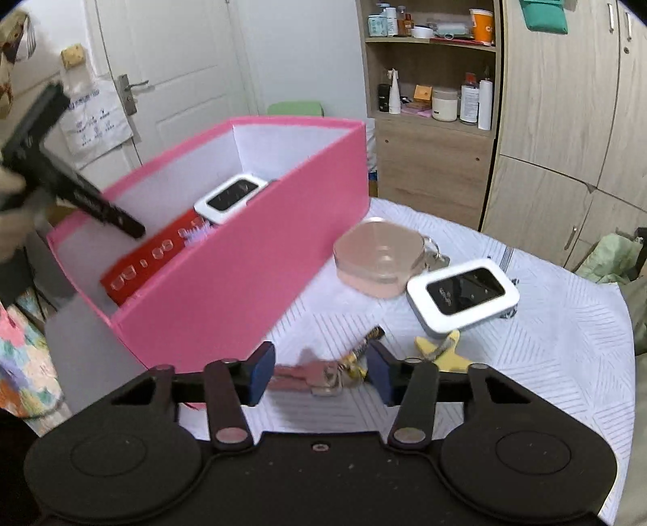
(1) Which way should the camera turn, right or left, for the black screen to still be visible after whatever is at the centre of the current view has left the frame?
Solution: Right
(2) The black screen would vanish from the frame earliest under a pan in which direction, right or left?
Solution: Left
